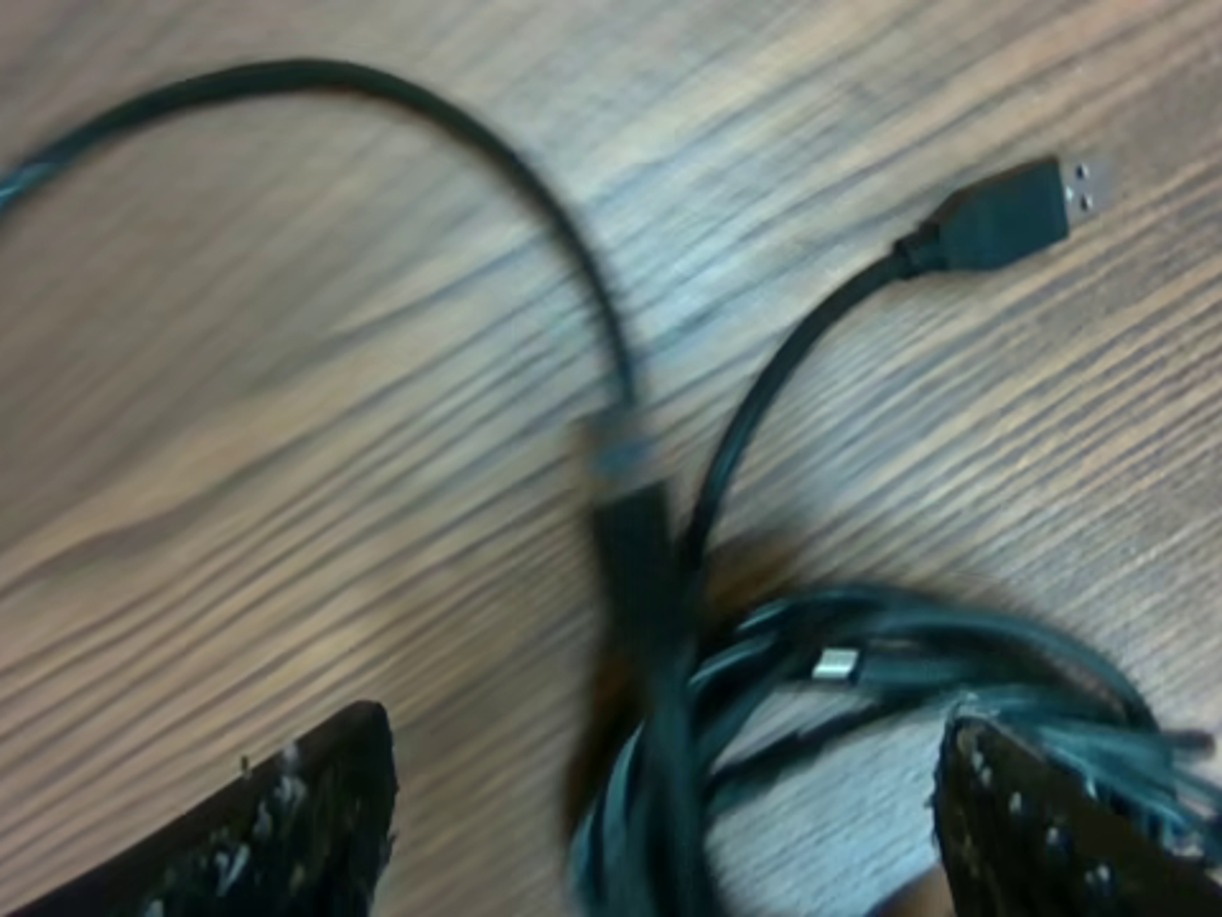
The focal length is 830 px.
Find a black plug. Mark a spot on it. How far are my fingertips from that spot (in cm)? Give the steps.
Where the fingertips would meet: at (669, 752), depth ≈ 9.5 cm
Black plug: at (1011, 215), depth ≈ 16.3 cm
Ahead = object depth - fingertip depth = 16.3 - 9.5 = 6.8 cm
Right of the fingertips ≈ 6.7 cm
Down from the fingertips ≈ -8.2 cm
Total distance = √(ahead² + right² + down²) = √(6.8² + 6.7² + (-8.2)²) = 12.6 cm
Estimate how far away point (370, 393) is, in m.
0.165
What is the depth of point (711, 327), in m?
0.166
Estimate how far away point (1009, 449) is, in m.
0.167
